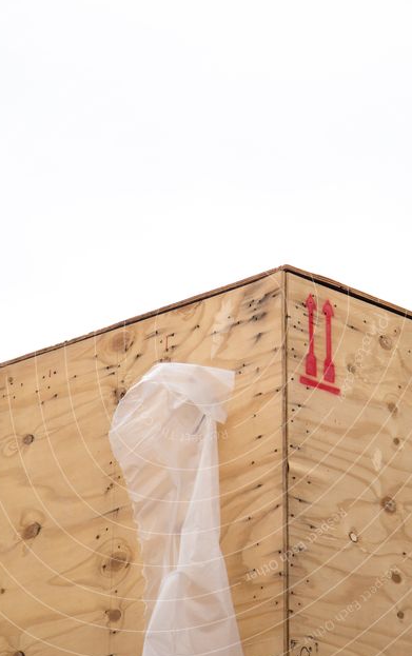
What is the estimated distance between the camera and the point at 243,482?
5.22m

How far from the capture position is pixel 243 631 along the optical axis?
4.99 metres

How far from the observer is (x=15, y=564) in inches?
238

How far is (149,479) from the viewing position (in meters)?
5.10

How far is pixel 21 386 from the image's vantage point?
6.34 meters

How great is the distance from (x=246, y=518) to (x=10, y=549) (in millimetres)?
1454

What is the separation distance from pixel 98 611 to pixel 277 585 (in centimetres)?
101

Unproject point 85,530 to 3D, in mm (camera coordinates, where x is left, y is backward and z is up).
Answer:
(536, -5765, -903)

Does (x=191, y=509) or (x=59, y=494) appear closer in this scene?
(x=191, y=509)

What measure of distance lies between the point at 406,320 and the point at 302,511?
1.21 m

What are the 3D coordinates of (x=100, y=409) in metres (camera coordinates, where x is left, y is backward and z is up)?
(0.48, -5.92, -0.37)

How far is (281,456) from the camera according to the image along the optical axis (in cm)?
509

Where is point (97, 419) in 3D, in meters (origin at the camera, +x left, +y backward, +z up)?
(0.50, -5.92, -0.42)

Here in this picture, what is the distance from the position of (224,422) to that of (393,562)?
933mm

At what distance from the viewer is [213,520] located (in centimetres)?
495

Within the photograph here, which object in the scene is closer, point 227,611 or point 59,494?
point 227,611

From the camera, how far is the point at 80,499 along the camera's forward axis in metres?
5.84

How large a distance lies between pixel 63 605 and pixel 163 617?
1105 mm

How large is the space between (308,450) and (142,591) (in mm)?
952

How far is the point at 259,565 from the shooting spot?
5044mm
